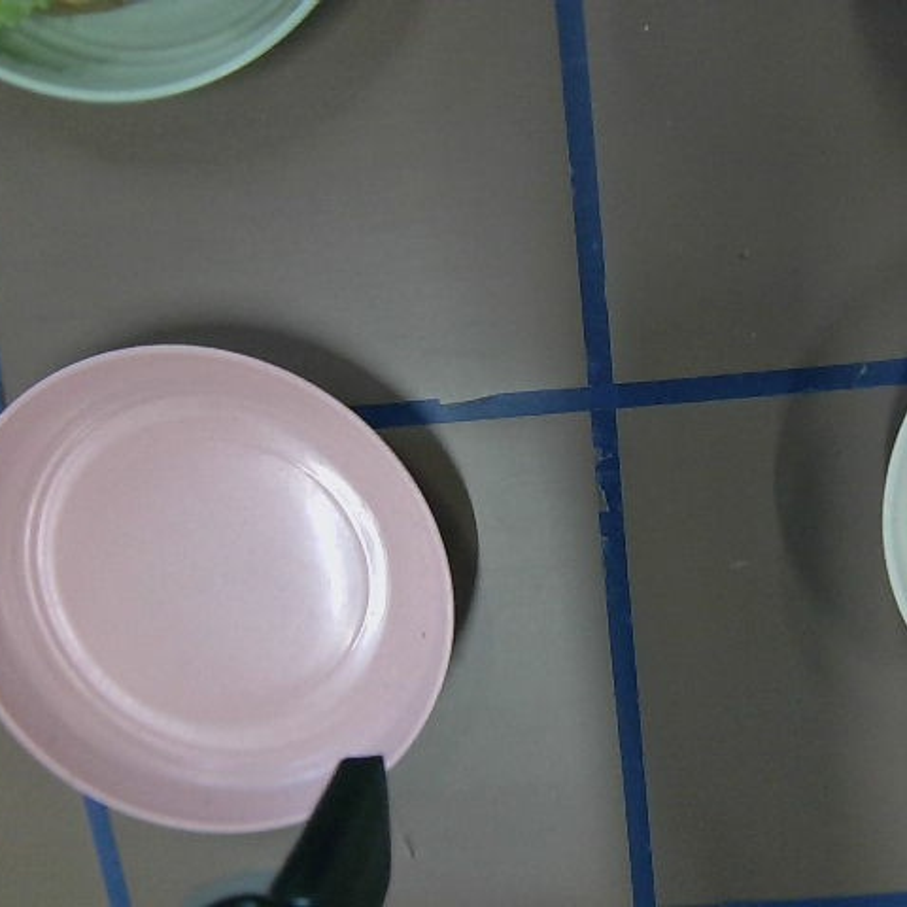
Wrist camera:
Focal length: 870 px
Operator: What lateral offset do the fingertips have to make up to be aligned with the pink plate @ (212, 615)? Answer in a sentence.
Robot: My estimate is 16.7 centimeters left.
Operator: How far does the hand need to go straight ahead to be even with the pink plate @ (212, 615)? Tell me briefly.
Robot: 20.4 centimeters in the pointing direction.
